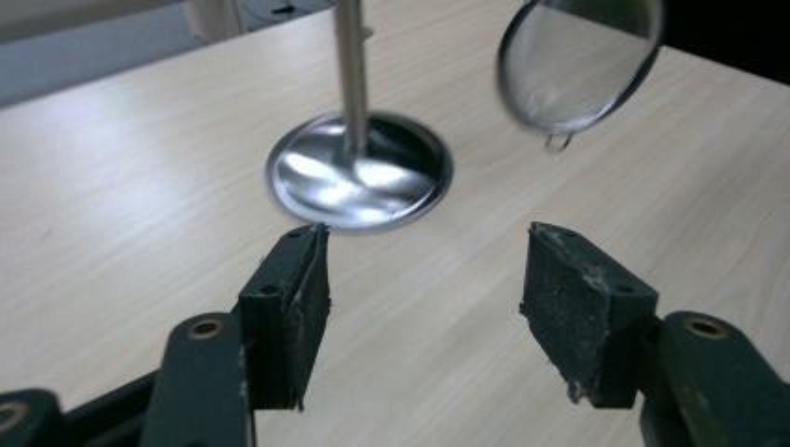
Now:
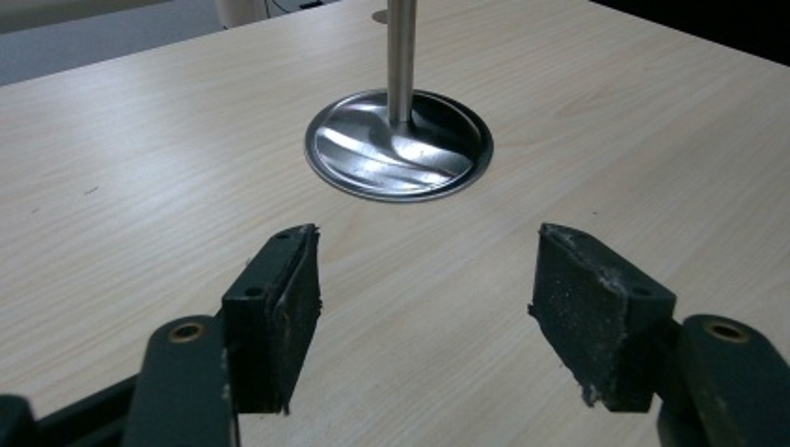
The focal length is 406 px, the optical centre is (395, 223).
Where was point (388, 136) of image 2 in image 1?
[351, 160]
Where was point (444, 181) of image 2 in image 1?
[405, 207]
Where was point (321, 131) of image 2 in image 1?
[283, 158]
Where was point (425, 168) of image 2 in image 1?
[386, 194]
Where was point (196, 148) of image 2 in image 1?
[158, 182]
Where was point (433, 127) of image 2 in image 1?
[395, 148]
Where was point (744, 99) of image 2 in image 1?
[696, 106]
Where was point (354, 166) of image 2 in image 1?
[316, 195]
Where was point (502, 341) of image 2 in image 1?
[460, 370]
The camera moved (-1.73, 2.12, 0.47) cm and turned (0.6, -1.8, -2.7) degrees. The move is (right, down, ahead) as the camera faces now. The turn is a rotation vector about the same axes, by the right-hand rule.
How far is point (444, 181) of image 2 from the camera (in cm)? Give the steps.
In image 1: (405, 207)
Lens distortion: small
Corrected for the turn = (405, 207) rotated by (-0.6, 1.8, 2.7) degrees = (418, 212)
Parallax in y = 212 - 181 = 31 px
Pixels from centre = 212 - 223 = -11 px
Depth = (focal length * move down - pixels from centre * move ahead) / parallax = (406 * 2.12 - (-11) * 0.47) / 31 = (860.72 - (-5.17)) / 31 = 865.89 / 31 = 27.9 cm
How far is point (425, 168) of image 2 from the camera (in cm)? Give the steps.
In image 1: (386, 194)
Lens distortion: small
Corrected for the turn = (386, 194) rotated by (-0.6, 1.8, 2.7) degrees = (400, 198)
Parallax in y = 198 - 168 = 30 px
Pixels from centre = 198 - 223 = -25 px
Depth = (focal length * move down - pixels from centre * move ahead) / parallax = (406 * 2.12 - (-25) * 0.47) / 30 = (860.72 - (-11.75)) / 30 = 872.47 / 30 = 29.1 cm
